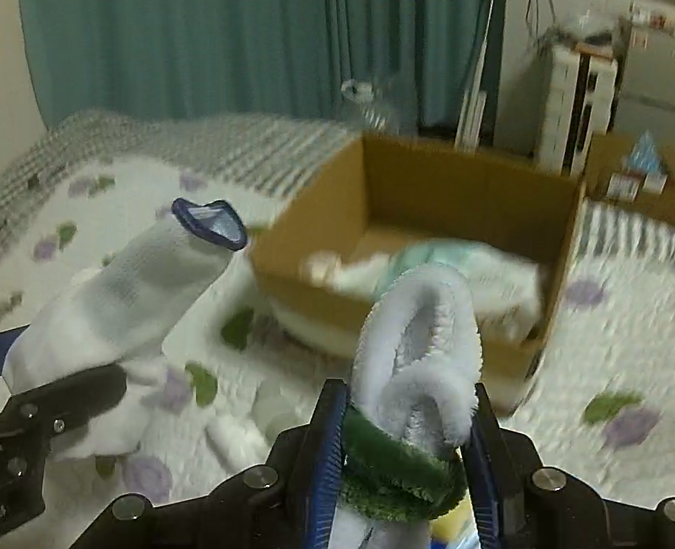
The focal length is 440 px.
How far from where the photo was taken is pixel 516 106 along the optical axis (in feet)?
6.402

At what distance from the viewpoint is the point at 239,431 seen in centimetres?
32.6

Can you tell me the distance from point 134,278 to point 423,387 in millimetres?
109

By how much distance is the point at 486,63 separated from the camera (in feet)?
6.274

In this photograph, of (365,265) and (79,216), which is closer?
(365,265)

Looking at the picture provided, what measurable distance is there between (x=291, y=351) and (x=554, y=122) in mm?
1601

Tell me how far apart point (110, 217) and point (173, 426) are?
0.264 metres

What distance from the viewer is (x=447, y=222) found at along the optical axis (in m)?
0.449

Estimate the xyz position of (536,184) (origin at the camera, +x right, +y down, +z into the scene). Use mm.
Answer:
(176, -82, 364)

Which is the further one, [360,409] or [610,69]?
[610,69]

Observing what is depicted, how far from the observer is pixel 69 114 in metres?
1.052

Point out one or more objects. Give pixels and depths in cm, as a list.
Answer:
- open cardboard box (427,219): 46.1 cm
- small white bottle (275,408): 34.6 cm

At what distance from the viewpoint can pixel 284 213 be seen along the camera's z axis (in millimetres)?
361

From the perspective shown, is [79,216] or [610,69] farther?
[610,69]

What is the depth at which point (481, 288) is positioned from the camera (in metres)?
0.317

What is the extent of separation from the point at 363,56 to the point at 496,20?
29.20 inches

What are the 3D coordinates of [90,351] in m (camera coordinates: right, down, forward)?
(-0.096, 0.029, 0.150)

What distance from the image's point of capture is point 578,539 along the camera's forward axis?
55 mm
